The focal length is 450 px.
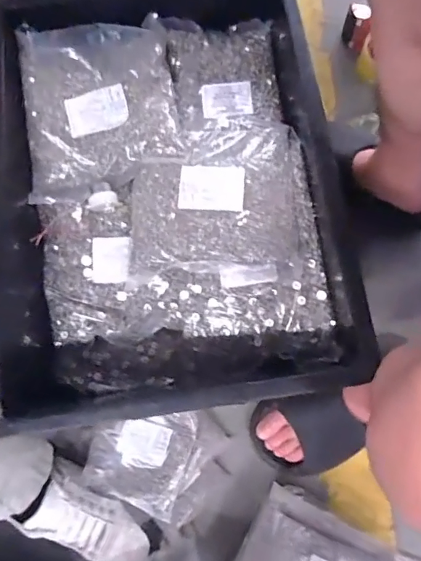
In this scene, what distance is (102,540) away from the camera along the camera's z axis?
2.065 feet

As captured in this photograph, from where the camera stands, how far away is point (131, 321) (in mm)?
510

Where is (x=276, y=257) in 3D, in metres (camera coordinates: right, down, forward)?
(0.069, -0.026, 0.470)

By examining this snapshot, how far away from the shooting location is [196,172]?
48.2 cm

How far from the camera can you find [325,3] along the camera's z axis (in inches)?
29.53

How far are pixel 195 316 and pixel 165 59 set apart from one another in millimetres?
312

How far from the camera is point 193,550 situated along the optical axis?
658 mm

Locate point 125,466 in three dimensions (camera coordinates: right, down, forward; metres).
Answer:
(-0.119, 0.257, 0.671)

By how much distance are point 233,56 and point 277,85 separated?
65 millimetres

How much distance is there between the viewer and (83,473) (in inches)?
25.98

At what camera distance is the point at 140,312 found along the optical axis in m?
0.51

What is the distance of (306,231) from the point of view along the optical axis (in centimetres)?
47.6

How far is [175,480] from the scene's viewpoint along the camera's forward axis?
0.67 meters

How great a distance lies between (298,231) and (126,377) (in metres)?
0.25

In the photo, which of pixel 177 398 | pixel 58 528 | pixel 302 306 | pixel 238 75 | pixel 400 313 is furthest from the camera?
pixel 400 313

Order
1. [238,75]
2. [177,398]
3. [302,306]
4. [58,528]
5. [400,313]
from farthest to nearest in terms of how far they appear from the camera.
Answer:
[400,313] → [58,528] → [238,75] → [302,306] → [177,398]

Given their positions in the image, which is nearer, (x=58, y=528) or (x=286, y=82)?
(x=286, y=82)

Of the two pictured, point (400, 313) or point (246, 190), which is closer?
point (246, 190)

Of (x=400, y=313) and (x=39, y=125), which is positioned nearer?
(x=39, y=125)

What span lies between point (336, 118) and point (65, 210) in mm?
511

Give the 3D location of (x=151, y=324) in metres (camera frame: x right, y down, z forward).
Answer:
(-0.065, 0.047, 0.510)

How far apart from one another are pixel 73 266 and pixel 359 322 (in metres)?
0.31

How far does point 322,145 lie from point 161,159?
177mm
